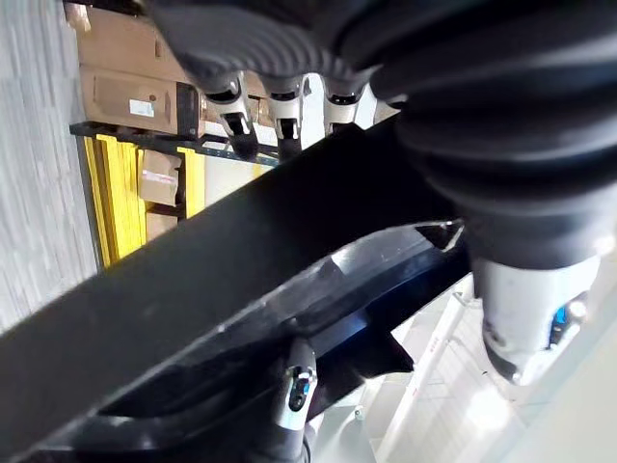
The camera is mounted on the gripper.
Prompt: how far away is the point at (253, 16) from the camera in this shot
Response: In this image, the depth of the point at (253, 16) is roughly 64 millimeters.

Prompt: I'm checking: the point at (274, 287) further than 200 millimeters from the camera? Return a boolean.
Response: False

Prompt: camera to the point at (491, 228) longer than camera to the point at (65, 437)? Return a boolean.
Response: False

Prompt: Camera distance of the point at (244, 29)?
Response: The depth at the point at (244, 29) is 68 millimeters.

